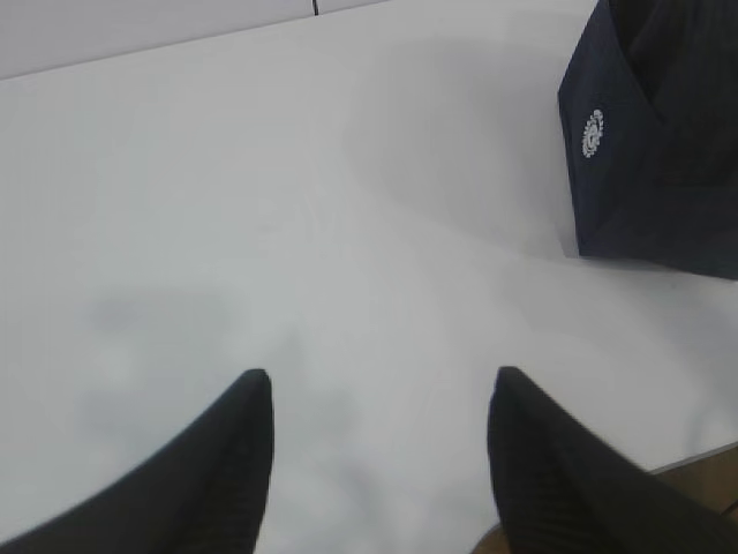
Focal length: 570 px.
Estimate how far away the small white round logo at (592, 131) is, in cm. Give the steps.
True span ≈ 3.7 cm
Endpoints: (585, 156), (600, 109)
Span in the image = √((600 - 585)² + (156 - 109)²) = 49 px
Depth = focal length × true span / span in the image = 570 × 3.7 / 49 = 43.0 cm
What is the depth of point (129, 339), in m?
0.440
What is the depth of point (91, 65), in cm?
66.7
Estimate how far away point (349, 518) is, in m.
0.351
